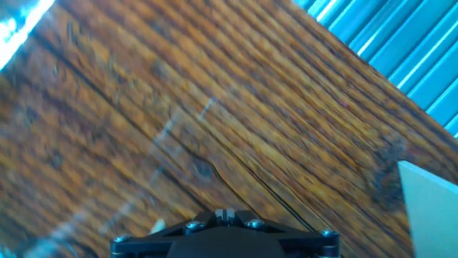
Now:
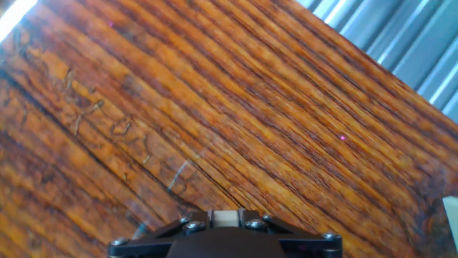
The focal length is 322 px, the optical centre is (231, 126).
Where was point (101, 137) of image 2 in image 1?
[136, 107]
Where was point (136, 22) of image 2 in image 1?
[163, 17]
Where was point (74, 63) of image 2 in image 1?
[114, 49]
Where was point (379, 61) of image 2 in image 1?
[359, 53]
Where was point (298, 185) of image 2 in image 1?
[284, 148]
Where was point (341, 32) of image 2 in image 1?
[330, 28]
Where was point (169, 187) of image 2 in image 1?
[187, 146]
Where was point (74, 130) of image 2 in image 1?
[116, 101]
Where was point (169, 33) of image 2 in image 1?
[188, 26]
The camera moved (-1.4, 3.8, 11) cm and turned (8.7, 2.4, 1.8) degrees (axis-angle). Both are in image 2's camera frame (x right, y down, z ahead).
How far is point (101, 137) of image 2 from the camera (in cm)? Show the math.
In image 1: (136, 107)
Lens distortion: small
Corrected for the turn = (136, 107) rotated by (-8.7, -2.4, -1.8) degrees = (121, 159)
Parallax in y = 159 - 137 = 22 px
Pixels from centre = 159 - 126 = 33 px
Depth = (focal length * move down - pixels from centre * move ahead) / parallax = (322 * 3.8 - 33 * 11) / 22 = (1223.6 - 363) / 22 = 860.6 / 22 = 39.1 cm
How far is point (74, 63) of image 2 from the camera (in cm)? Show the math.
In image 1: (114, 49)
Lens distortion: small
Corrected for the turn = (114, 49) rotated by (-8.7, -2.4, -1.8) degrees = (100, 102)
Parallax in y = 102 - 63 = 39 px
Pixels from centre = 102 - 126 = -24 px
Depth = (focal length * move down - pixels from centre * move ahead) / parallax = (322 * 3.8 - (-24) * 11) / 39 = (1223.6 - (-264)) / 39 = 1487.6 / 39 = 38.1 cm
